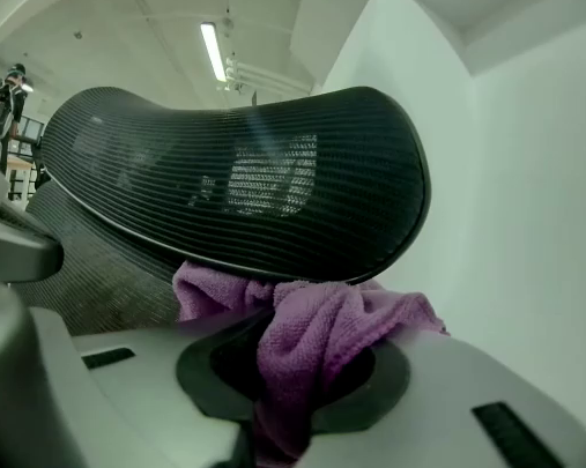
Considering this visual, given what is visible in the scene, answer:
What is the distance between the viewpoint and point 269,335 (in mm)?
73

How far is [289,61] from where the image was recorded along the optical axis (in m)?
1.85

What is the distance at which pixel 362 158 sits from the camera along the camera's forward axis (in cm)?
9.1

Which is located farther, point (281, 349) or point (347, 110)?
point (347, 110)

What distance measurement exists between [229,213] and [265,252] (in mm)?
36

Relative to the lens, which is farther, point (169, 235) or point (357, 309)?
point (169, 235)

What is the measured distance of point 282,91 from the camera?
2.18 m

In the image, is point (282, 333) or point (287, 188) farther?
point (287, 188)

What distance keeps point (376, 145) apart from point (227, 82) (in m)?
3.42

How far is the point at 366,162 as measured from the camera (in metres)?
0.08

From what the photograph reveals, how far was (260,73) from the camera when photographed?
1870 millimetres

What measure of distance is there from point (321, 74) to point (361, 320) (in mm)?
694

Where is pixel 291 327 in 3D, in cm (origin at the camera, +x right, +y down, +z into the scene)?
(-0.1, 4.2, 7.4)

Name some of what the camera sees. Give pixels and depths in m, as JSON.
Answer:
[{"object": "headrest", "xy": [246, 185], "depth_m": 0.112}, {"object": "cloth", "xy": [326, 328], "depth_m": 0.069}]

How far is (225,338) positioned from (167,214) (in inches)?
4.16

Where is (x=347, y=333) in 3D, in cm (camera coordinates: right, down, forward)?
(2.1, 4.0, 6.3)

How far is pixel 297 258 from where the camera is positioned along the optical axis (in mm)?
104

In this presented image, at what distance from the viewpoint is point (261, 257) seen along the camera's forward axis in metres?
0.11
